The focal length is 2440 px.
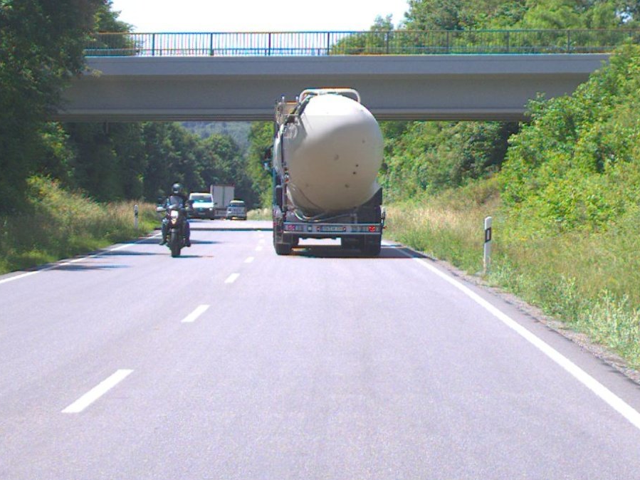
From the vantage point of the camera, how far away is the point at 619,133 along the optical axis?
73248mm

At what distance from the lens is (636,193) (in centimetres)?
6221

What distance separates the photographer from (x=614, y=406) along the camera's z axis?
17.3 m

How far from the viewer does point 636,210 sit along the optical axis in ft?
203

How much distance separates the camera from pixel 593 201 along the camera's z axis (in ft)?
234

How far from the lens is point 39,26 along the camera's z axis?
7435 centimetres

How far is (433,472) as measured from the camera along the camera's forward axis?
13.2 metres

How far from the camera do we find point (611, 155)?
73.7 meters

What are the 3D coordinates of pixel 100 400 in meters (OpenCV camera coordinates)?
(-1.57, 1.14, 17.55)

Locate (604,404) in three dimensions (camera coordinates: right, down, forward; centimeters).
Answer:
(203, 116, 1737)

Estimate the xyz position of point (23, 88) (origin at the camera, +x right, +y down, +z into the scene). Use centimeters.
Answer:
(-920, -469, 7622)

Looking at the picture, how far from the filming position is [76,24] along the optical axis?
2970 inches
